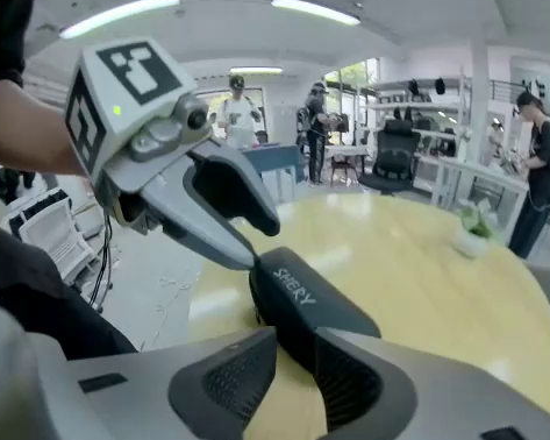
The distance between the lens and pixel (x=171, y=105) is 11.1 cm.
Measured from the camera, pixel (x=199, y=123) is 13.4 cm away.
Of the two, pixel (x=361, y=211) and pixel (x=257, y=199), the one nearest the camera is pixel (x=257, y=199).
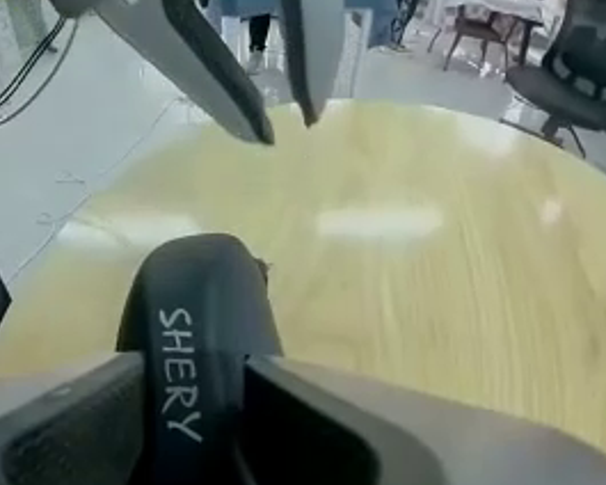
The distance between the lens and pixel (x=229, y=69) is 13.4 cm.
Measured from the camera, pixel (x=124, y=8) is 10.6 cm away.
Of the two, pixel (x=26, y=8) and pixel (x=74, y=307), the one nearest the camera is pixel (x=74, y=307).
